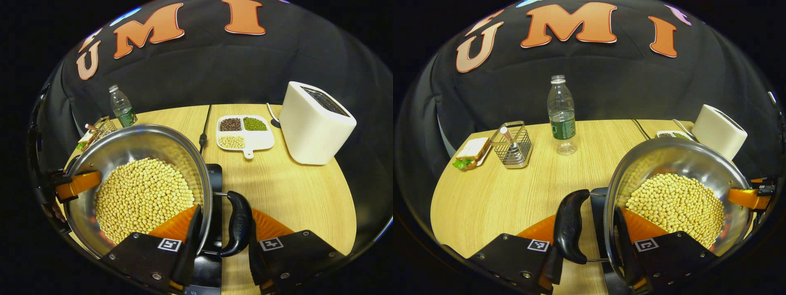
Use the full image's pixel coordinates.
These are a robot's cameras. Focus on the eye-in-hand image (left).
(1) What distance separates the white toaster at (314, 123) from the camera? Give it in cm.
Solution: Approximately 18.3 cm.
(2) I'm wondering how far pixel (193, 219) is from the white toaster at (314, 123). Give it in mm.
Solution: Approximately 275 mm.
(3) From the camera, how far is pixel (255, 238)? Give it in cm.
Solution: Approximately 6.7 cm.
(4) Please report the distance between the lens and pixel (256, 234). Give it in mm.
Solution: Approximately 71 mm.
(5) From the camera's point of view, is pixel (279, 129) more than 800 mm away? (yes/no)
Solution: No.
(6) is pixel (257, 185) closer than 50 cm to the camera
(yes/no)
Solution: Yes.
